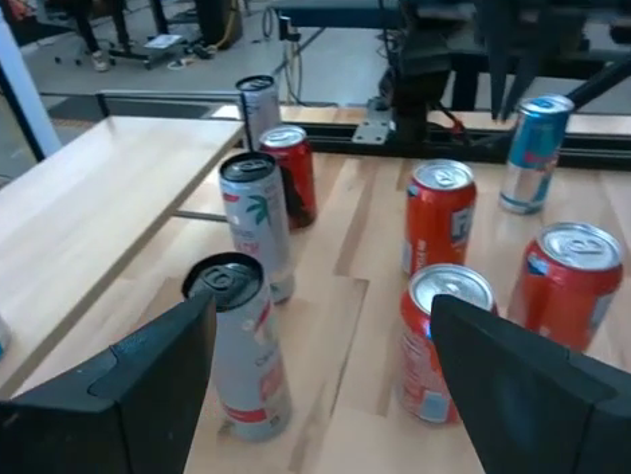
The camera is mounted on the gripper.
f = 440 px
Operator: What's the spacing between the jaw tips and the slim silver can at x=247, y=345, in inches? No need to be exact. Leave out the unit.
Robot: 7
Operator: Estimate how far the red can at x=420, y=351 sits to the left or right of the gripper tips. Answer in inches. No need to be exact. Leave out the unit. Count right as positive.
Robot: 3
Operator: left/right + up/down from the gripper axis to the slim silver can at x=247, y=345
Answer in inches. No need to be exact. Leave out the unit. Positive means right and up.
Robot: [-1, -4]
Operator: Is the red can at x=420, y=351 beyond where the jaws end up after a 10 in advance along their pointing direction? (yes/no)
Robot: No
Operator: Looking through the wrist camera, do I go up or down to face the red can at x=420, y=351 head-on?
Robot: down
